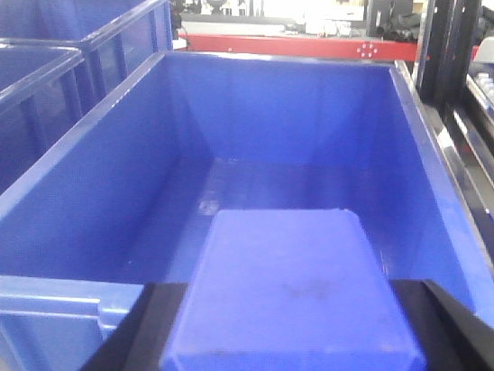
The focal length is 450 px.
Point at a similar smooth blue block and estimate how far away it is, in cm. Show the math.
Pixel: (291, 330)
Endpoints: (178, 315), (403, 315)
Size in the image = 403 - 178 = 225 px
Physical size ≈ 3.6 cm
Depth = focal length · physical size / size in the image = 450 · 3.6 / 225 = 7.2 cm
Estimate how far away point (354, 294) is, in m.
0.078
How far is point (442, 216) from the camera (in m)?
0.346
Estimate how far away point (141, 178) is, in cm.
56.9
